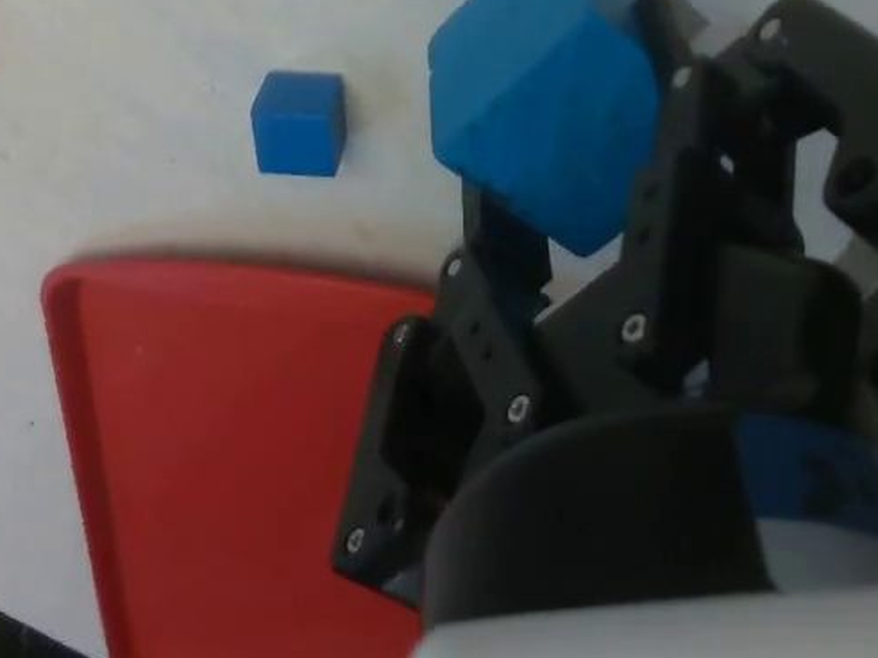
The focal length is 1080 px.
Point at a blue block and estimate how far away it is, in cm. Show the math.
Position in the image: (297, 109)
Edge pixels: (298, 72), (298, 174)
Size in the image = 174 − 72 = 102 px
Real size ≈ 3.8 cm
Distance from the camera = focal length × real size / size in the image = 1080 × 3.8 / 102 = 40.2 cm
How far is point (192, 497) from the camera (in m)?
0.580
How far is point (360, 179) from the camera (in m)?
0.437
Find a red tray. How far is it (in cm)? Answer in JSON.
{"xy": [213, 379], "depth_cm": 52.1}
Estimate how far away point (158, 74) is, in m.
0.419
